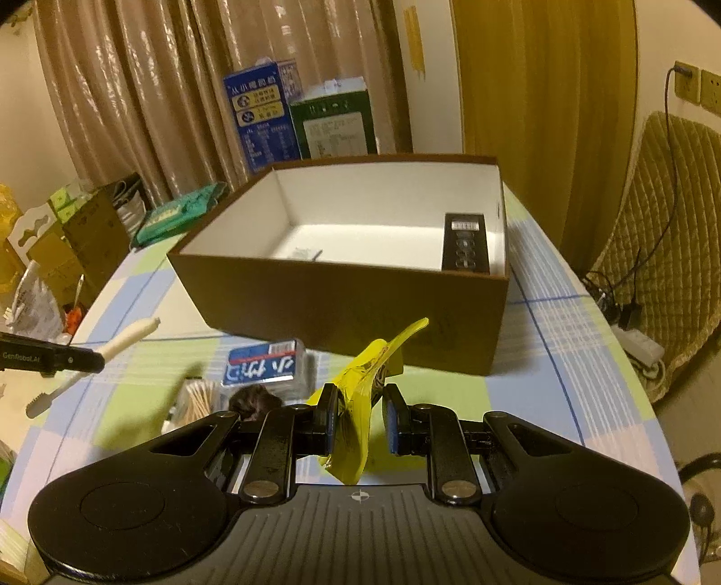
The surface at (276,406) appears at a camera distance of twenty-six centimetres.
Between the surface at (320,161) and the surface at (126,254), the more distant from the lens is the surface at (126,254).
From the viewpoint of this photo, the surface at (275,78) is forty-one centimetres away.
